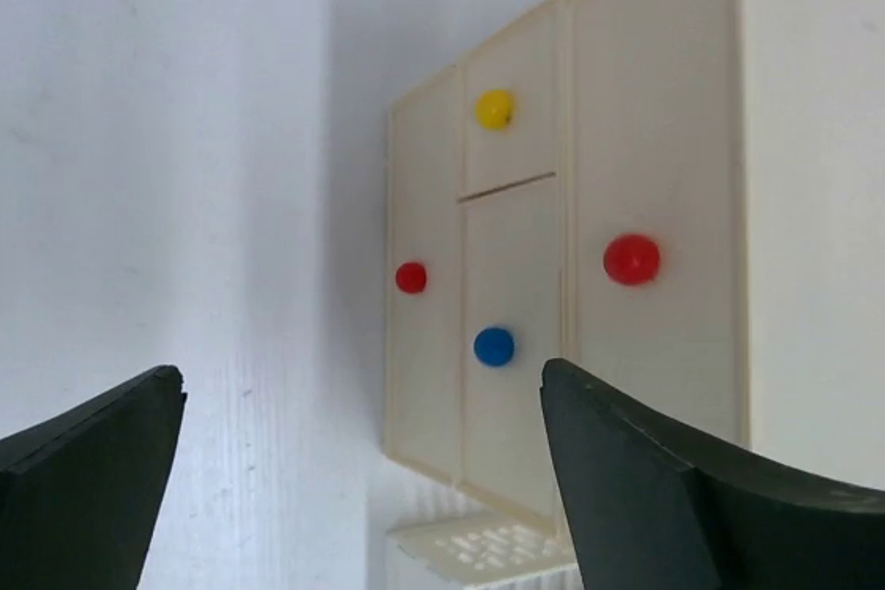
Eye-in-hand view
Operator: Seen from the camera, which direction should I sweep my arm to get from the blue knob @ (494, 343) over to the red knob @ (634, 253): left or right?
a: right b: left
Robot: a: right
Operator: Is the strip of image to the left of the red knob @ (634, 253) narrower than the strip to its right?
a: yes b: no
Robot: b: no
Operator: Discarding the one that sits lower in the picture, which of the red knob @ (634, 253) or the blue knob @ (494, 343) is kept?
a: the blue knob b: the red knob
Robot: b: the red knob
